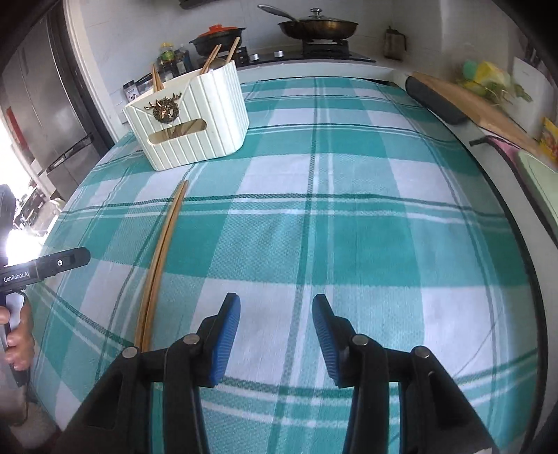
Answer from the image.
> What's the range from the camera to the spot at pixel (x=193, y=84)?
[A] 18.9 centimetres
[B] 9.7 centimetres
A
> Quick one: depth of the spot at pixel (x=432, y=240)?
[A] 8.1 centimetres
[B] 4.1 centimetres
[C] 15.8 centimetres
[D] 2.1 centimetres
C
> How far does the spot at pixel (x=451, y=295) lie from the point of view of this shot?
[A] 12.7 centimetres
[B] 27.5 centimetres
A
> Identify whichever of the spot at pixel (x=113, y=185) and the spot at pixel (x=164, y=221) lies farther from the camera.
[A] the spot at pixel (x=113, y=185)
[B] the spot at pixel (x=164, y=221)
A
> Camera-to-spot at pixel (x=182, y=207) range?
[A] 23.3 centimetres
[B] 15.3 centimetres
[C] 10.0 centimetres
A
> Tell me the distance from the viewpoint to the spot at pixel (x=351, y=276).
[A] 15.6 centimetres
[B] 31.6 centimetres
A
